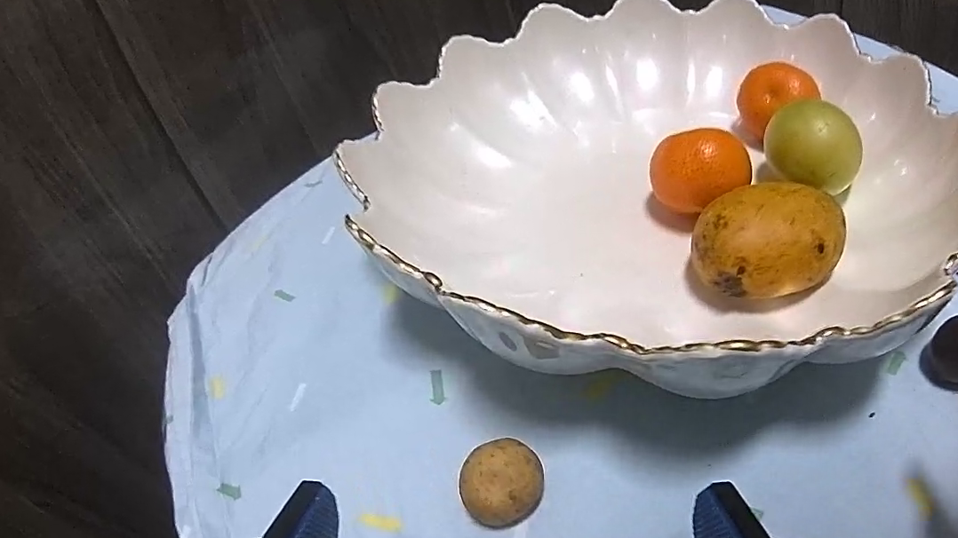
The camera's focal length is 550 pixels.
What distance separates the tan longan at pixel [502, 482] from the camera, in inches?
About 6.3 inches.
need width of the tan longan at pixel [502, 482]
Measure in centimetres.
I'd put it at 2.7 centimetres.
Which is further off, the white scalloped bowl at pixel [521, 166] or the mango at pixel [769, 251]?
The more distant is the white scalloped bowl.
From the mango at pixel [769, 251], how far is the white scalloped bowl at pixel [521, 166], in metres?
They're about 0.151 metres apart.
